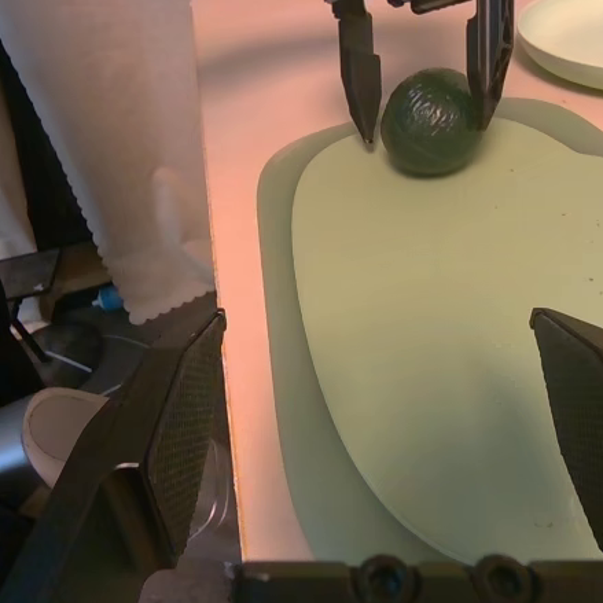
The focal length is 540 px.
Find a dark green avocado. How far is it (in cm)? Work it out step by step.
Location: (430, 135)
Endpoints: (414, 74), (442, 174)
Size in pixels = √((442 − 414)² + (174 − 74)²) = 104 px
Physical size ≈ 5.8 cm
Depth = focal length × physical size ÷ size in pixels = 540 × 5.8 ÷ 104 = 30.1 cm
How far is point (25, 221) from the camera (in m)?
1.041
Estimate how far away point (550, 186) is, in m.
0.298
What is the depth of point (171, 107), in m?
0.926
